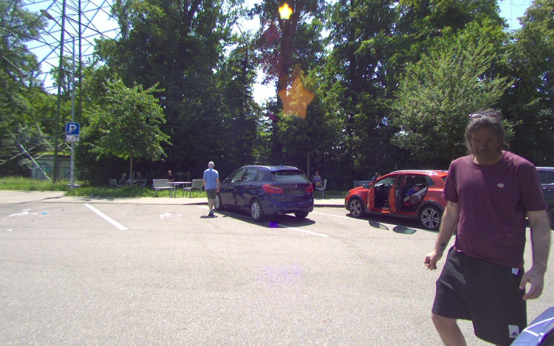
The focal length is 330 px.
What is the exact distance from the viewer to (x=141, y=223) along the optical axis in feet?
28.6

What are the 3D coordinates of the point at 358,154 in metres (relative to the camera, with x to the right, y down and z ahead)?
(6.13, -1.34, 24.79)

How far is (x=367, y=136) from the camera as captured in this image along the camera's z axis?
24708 mm

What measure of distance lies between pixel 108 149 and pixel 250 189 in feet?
42.0

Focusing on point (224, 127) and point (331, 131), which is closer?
point (331, 131)

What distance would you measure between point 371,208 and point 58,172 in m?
39.1

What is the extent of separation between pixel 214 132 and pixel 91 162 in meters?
13.0

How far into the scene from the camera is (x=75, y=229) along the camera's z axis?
7.65m

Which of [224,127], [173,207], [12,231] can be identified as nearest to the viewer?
[12,231]

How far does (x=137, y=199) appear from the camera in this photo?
1459 cm

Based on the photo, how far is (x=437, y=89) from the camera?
17.4m

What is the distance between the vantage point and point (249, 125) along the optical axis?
27225 millimetres

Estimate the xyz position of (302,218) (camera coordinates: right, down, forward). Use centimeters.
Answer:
(76, 131, 985)

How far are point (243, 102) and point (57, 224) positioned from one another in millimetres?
19491

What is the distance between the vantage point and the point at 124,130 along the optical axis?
17935 millimetres

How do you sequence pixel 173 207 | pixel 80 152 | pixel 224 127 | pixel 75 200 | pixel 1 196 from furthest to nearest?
1. pixel 80 152
2. pixel 224 127
3. pixel 1 196
4. pixel 75 200
5. pixel 173 207

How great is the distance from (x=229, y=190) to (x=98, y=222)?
152 inches

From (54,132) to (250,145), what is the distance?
20.6 m

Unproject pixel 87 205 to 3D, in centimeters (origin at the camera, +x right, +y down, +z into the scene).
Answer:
(-734, 122, 1258)

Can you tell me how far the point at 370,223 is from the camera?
919cm

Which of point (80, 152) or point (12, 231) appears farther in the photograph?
point (80, 152)

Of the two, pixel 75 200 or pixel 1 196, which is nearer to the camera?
pixel 75 200

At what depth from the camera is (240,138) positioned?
3043 centimetres
